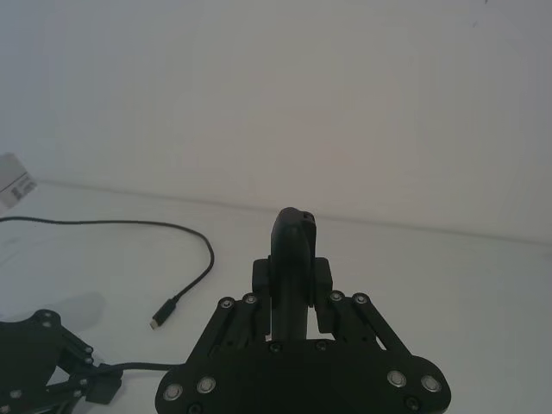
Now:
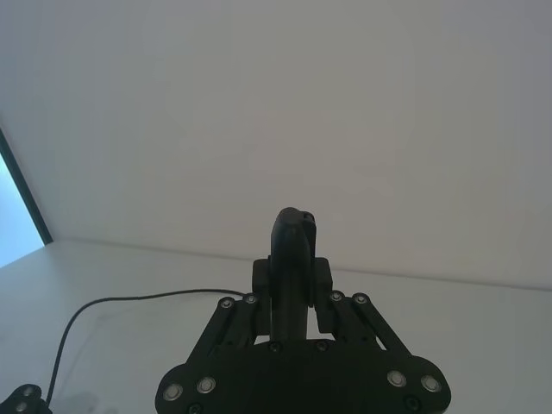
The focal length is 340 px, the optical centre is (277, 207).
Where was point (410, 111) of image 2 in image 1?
[352, 57]
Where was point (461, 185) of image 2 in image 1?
[386, 132]
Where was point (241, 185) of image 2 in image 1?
[182, 117]
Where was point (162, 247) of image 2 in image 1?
[86, 181]
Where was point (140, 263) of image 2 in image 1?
[60, 192]
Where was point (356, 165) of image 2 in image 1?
[298, 104]
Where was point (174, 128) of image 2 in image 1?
[114, 46]
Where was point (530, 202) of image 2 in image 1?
[438, 152]
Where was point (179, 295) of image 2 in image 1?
[107, 220]
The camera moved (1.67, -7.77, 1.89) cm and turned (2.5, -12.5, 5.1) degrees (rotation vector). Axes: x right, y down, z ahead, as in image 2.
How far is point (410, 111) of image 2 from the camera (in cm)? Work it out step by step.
Match in image 1: (352, 57)
Lens distortion: small
Without the rotation = (352, 57) rotated by (-2.5, 12.5, -5.1) degrees = (418, 55)
Disparity in y = 55 - 111 = -56 px
Pixels from centre = 55 - 207 = -152 px
Depth = (focal length × move down - pixels from centre × move ahead) / disparity = (340 × (-7.77) - (-152) × 1.89) / (-56) = (-2641.8 - (-287.28)) / (-56) = -2354.52 / (-56) = 42.0 cm
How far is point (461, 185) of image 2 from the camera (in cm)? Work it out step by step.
Match in image 1: (386, 132)
Lens distortion: small
Without the rotation = (386, 132) rotated by (-2.5, 12.5, -5.1) degrees = (466, 127)
Disparity in y = 127 - 185 = -58 px
Pixels from centre = 127 - 207 = -80 px
Depth = (focal length × move down - pixels from centre × move ahead) / disparity = (340 × (-7.77) - (-80) × 1.89) / (-58) = (-2641.8 - (-151.2)) / (-58) = -2490.6 / (-58) = 42.9 cm
